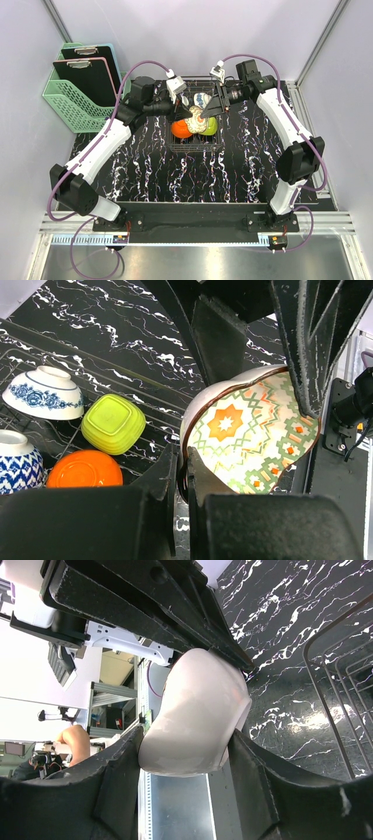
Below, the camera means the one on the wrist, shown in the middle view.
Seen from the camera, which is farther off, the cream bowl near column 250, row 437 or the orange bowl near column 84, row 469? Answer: The orange bowl is more distant.
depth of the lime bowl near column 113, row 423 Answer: That's 37.4 cm.
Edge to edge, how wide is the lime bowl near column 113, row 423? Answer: It measures about 9.6 cm.
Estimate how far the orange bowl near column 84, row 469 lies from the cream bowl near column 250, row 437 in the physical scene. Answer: Around 26.8 cm.
